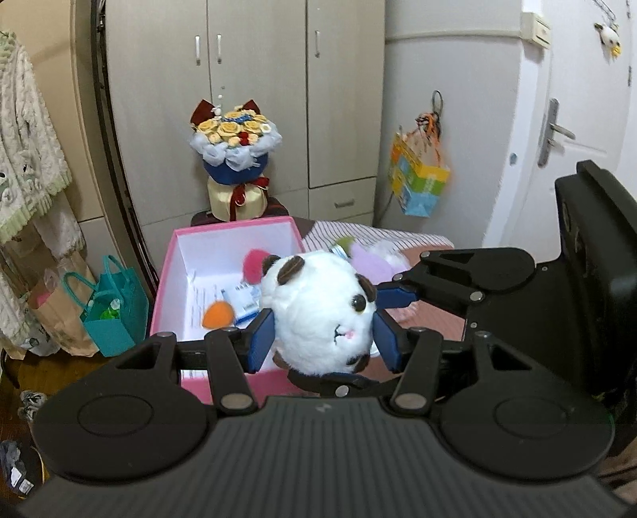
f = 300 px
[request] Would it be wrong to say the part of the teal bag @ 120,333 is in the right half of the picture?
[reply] Yes
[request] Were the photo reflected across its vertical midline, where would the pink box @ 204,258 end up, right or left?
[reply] Right
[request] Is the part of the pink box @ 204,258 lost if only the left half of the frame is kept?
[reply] No
